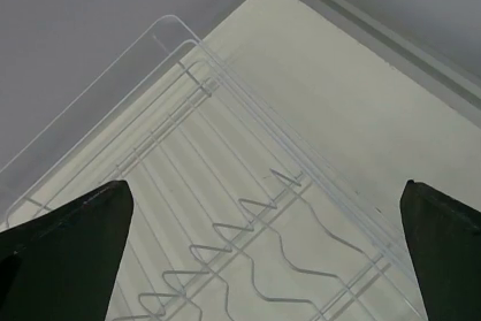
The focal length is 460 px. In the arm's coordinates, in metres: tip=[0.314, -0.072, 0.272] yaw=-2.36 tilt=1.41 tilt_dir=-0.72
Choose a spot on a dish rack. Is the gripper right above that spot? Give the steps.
Dish rack: pixel (265, 291)
Going straight down, the gripper lands at: (408, 313)
Gap right in the picture ≈ -0.127 m
Gap up in the picture ≈ 0.029 m
Picture right, in the arm's axes = (cos(yaw), sin(yaw)) = (cos(-2.36), sin(-2.36)) = (-0.710, -0.704)
Picture up, in the arm's axes = (-sin(yaw), cos(yaw)) = (0.704, -0.710)
Move = gap right × picture right + gap up × picture up = -0.127 × (-0.710, -0.704) + 0.029 × (0.704, -0.710) = (0.111, 0.069) m
Target = tip + move = (0.314, -0.072) + (0.111, 0.069) = (0.425, -0.003) m
Distance to move = √(0.111² + 0.069²) = 0.131 m
Lined up (within 0.02 m)? 0.131 ≥ 0.02, so no
